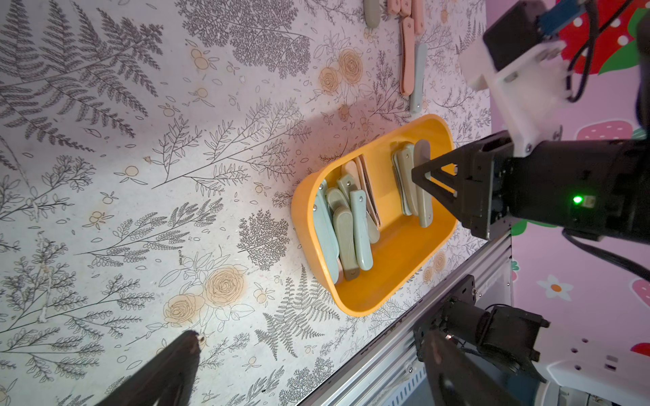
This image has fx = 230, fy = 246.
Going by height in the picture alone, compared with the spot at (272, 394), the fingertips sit higher.
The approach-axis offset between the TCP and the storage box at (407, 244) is 21 centimeters.
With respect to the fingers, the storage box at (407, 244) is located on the right.
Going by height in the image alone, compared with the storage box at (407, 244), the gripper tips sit lower.
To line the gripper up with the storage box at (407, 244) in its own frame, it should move 13 centimeters right and 10 centimeters down.
